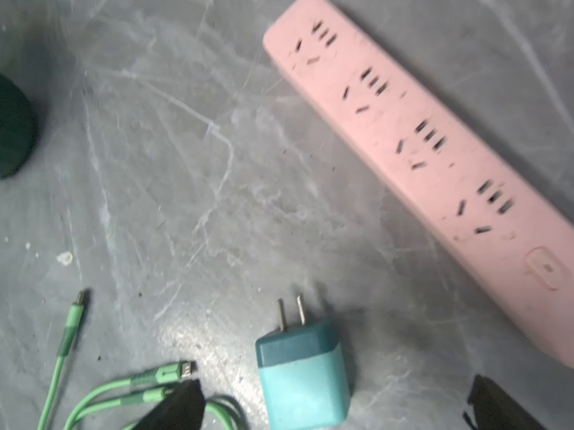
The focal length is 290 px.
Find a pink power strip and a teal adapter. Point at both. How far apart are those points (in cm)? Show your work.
Pink power strip: at (555, 283), depth ≈ 13.0 cm
Teal adapter: at (298, 353), depth ≈ 14.8 cm
Difference across the image ≈ 12.0 cm
Depth difference = 14.8 - 13.0 = 1.8 cm
Distance = sqrt(difference across the image^2 + depth difference^2) = sqrt(12.0^2 + 1.8^2) = 12.1 cm
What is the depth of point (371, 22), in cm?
20.0
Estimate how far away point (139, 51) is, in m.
0.234
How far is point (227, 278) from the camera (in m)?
0.191
